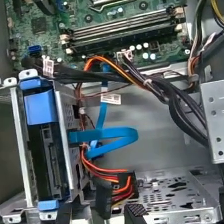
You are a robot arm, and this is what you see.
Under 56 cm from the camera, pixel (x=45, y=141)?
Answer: Yes
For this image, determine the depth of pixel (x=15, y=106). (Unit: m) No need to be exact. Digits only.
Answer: 0.23
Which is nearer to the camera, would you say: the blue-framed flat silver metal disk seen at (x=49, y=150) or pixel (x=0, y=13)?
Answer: blue-framed flat silver metal disk seen at (x=49, y=150)
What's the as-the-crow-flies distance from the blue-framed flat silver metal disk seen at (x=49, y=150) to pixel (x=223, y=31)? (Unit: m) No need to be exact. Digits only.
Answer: 0.27
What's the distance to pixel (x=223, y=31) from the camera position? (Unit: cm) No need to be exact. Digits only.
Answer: 36
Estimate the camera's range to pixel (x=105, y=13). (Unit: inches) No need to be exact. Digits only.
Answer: 15
